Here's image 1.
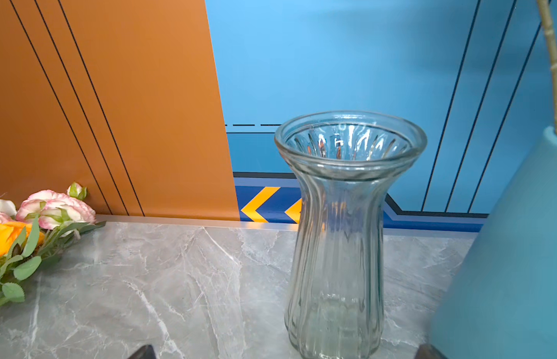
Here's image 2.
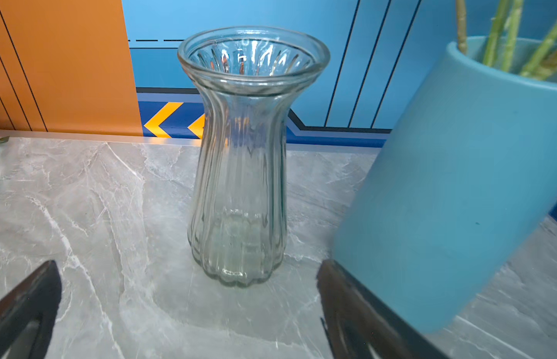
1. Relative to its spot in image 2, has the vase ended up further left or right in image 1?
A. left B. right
B.
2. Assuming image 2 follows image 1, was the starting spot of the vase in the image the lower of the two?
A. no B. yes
B.
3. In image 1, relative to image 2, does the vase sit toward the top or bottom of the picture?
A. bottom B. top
A.
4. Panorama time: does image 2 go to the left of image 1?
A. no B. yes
A.
